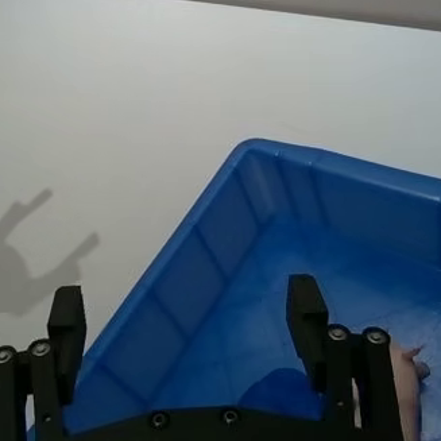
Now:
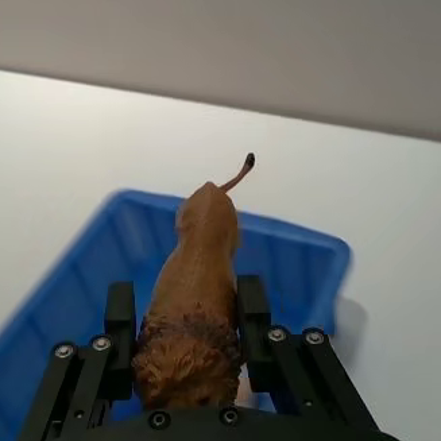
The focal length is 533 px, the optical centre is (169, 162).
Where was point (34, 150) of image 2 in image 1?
[150, 83]
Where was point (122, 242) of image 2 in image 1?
[250, 198]
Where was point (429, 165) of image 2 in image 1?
out of view
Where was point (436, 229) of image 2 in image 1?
out of view
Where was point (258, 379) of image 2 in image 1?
on the gripper
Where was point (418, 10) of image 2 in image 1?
out of view
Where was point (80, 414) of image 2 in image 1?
on the gripper
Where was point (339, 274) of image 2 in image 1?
out of view
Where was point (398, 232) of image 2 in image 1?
out of view
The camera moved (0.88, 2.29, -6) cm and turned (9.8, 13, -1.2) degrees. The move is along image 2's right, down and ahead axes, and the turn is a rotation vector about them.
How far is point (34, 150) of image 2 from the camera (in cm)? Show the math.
Match in image 1: (150, 83)
Lens distortion: small
With the camera's turn undone = (150, 83) rotated by (-9.8, -13, 1.2) degrees = (27, 172)
Shift in y = 172 - 150 = 22 px
Pixels from centre = 172 - 162 = 10 px
Depth = (focal length * move down - pixels from centre * move ahead) / shift = (533 * 2.29 - 10 * (-6)) / 22 = (1220.57 - (-60)) / 22 = 1280.57 / 22 = 58.2 cm
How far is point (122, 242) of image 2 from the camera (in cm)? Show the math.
Match in image 1: (250, 198)
Lens distortion: small
With the camera's turn undone = (250, 198) rotated by (-9.8, -13, 1.2) degrees = (127, 292)
Shift in y = 292 - 242 = 50 px
Pixels from centre = 292 - 162 = 130 px
Depth = (focal length * move down - pixels from centre * move ahead) / shift = (533 * 2.29 - 130 * (-6)) / 50 = (1220.57 - (-780)) / 50 = 2000.57 / 50 = 40.0 cm
